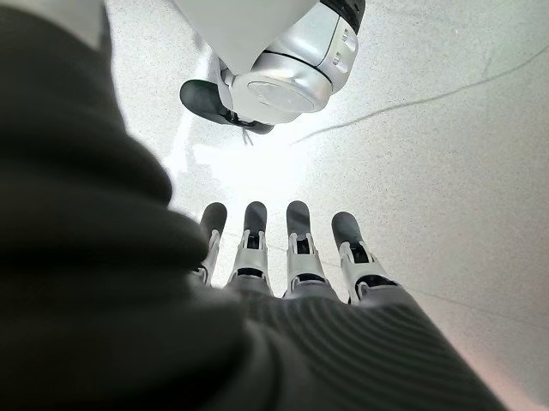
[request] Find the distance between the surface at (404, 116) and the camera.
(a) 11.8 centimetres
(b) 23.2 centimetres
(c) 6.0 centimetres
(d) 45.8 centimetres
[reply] (d) 45.8 centimetres
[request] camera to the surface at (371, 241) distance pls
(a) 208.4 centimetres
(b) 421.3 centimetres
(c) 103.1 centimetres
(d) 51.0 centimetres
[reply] (d) 51.0 centimetres
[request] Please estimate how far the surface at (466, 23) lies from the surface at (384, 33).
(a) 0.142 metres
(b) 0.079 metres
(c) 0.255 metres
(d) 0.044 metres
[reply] (a) 0.142 metres
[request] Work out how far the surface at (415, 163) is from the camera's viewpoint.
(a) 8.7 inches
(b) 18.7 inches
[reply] (b) 18.7 inches
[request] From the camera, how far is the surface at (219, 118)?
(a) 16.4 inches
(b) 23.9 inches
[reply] (a) 16.4 inches
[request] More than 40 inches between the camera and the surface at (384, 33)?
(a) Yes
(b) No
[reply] (b) No
